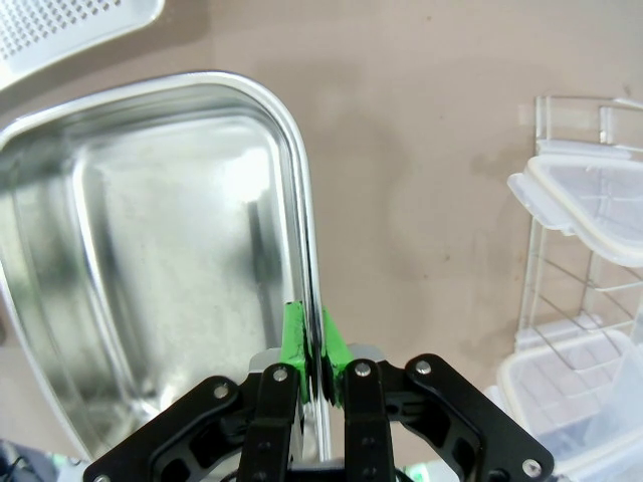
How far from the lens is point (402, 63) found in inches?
10.42

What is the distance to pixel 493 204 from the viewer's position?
299 millimetres

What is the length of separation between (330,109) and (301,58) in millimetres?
48

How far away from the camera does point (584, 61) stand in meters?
0.259

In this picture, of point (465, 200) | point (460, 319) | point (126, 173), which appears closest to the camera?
point (126, 173)

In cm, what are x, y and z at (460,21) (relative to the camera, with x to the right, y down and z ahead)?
(11.4, -19.2, 25.3)

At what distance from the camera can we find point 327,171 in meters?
0.289

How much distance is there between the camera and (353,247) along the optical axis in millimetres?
308

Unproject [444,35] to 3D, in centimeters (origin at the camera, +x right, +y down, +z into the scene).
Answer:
(9.9, -17.6, 25.7)

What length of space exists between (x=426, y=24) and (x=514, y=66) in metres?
0.088

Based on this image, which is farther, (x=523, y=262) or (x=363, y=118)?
(x=523, y=262)

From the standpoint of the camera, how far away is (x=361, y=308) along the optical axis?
0.325 m

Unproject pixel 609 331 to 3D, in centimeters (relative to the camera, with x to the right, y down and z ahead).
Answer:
(33.1, 9.9, 32.6)

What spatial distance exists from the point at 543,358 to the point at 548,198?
206 millimetres

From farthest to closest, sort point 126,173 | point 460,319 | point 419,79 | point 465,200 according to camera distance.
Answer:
point 460,319, point 465,200, point 419,79, point 126,173

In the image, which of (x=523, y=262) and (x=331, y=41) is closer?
(x=331, y=41)

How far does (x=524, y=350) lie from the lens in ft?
1.068

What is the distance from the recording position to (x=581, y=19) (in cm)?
24.6

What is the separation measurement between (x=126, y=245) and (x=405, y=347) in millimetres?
268

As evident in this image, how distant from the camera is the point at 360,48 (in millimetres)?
260

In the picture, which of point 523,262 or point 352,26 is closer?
point 352,26

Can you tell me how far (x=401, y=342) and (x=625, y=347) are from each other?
27.9 cm

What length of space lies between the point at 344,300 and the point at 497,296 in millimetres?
151
